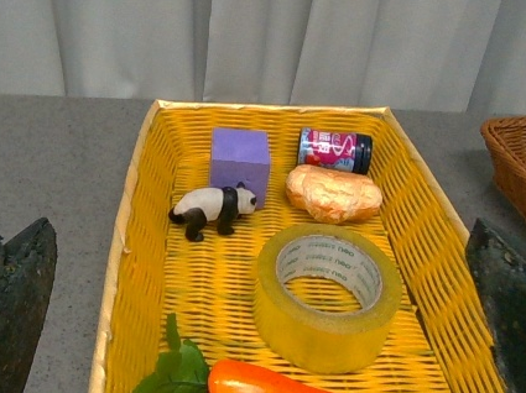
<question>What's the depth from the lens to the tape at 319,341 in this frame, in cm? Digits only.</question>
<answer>35.0</answer>
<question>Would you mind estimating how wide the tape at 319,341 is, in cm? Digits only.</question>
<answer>10.6</answer>
